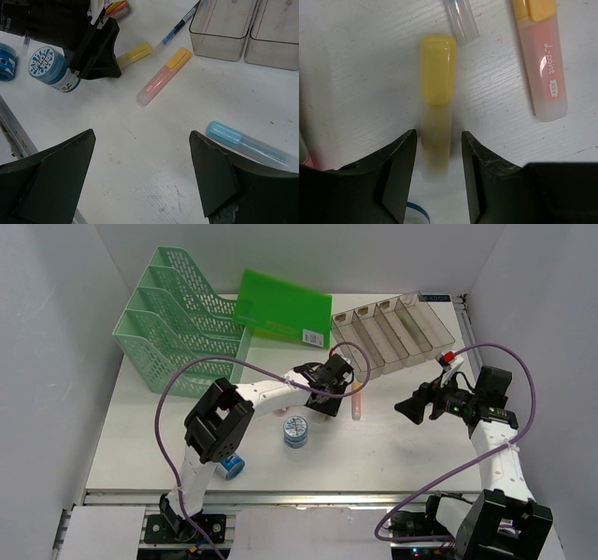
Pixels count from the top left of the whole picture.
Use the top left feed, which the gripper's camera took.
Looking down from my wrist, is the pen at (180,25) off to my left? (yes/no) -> No
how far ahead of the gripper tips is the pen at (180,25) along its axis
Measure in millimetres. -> About 252 millimetres
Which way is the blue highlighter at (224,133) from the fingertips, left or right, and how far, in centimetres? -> Right 10.8 centimetres
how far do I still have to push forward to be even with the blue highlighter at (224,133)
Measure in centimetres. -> About 5.7 centimetres
